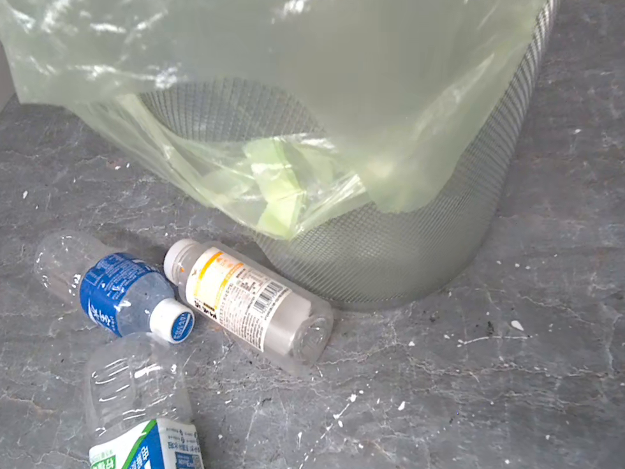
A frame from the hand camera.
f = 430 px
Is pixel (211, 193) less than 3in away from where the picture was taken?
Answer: Nope
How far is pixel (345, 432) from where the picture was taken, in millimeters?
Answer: 303mm
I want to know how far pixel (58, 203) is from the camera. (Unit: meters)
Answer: 0.511m
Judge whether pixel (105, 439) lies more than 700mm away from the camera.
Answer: Nope
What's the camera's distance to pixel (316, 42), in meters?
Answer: 0.118m
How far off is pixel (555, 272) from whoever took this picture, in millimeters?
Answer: 326mm
